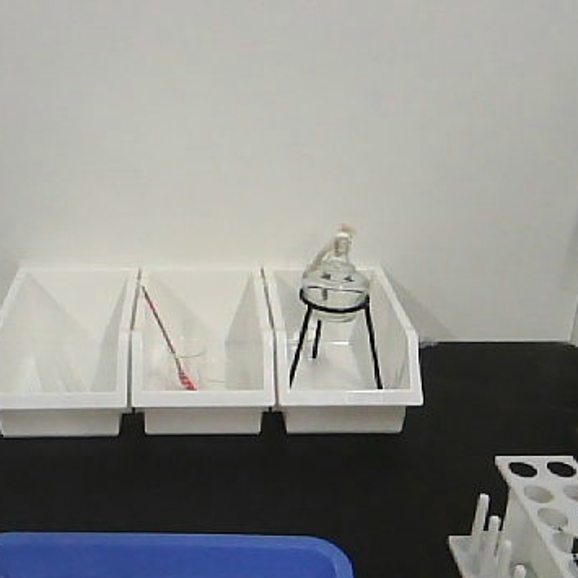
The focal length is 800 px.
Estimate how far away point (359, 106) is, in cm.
95.7
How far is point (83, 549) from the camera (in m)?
0.702
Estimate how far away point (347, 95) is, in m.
0.951
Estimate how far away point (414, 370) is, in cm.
86.5
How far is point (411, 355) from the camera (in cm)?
86.9
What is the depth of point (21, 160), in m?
0.969
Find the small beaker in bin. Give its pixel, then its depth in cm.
(171, 378), 98.3 cm
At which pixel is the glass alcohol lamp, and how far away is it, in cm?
(334, 289), 93.6 cm
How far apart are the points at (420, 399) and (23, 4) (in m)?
0.622
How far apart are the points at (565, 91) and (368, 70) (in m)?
0.241
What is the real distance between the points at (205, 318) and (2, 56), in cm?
40.6
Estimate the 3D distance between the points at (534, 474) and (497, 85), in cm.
48.9
